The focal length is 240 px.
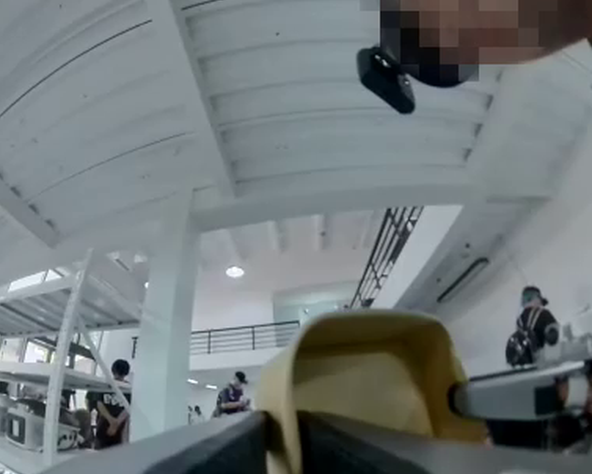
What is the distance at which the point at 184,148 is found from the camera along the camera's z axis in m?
1.585

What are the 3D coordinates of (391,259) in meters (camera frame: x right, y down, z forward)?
(1.672, 0.352, 4.031)

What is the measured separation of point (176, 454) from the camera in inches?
1.86

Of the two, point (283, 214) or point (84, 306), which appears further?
point (283, 214)

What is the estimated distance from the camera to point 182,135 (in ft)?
4.979

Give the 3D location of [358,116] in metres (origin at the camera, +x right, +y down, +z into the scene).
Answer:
(0.431, -0.833, 1.608)

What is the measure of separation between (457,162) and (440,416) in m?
2.376

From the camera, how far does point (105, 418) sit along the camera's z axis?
57.38 inches

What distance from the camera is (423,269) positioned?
279.6cm

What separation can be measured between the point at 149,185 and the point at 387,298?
378.1 cm

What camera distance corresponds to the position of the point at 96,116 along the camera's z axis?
4.046 feet

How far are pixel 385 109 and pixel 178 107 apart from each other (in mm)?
1338

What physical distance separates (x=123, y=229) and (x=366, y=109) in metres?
2.073

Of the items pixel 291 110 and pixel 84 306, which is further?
pixel 291 110

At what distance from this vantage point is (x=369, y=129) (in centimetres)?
168.7

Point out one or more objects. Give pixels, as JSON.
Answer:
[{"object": "thin wall", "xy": [299, 463]}]

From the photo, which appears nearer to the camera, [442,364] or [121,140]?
[442,364]

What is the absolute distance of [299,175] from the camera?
187.1 centimetres
